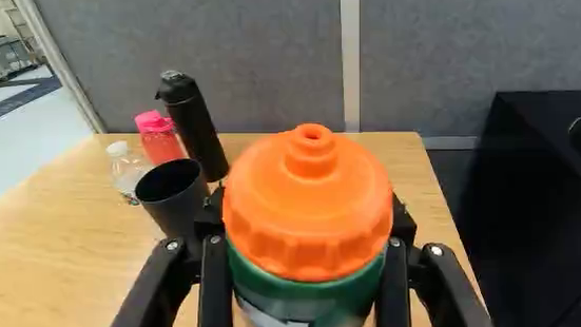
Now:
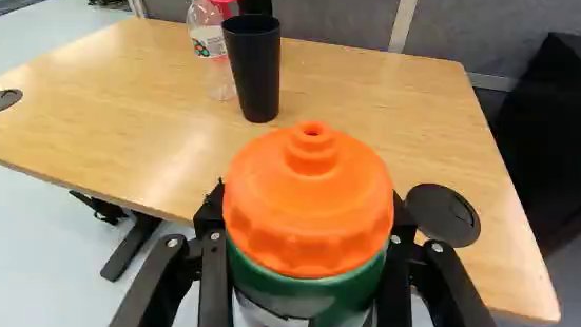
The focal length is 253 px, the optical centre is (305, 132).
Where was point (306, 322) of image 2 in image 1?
moved
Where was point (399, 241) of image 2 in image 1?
on the gripper
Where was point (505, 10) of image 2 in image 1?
[446, 79]
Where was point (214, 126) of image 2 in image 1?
hidden
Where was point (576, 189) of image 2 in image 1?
[565, 279]
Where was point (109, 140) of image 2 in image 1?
[38, 323]
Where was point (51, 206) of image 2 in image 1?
out of view
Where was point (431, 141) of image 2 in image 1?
hidden
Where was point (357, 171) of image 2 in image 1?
moved
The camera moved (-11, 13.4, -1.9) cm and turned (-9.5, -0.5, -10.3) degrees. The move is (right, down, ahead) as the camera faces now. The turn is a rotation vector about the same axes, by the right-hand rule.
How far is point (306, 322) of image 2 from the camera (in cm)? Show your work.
In image 1: it moved, so can't triangulate
Depth ≈ 9.9 cm
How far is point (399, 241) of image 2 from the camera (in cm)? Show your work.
In image 1: it moves with the camera, so can't triangulate
Depth ≈ 12.5 cm
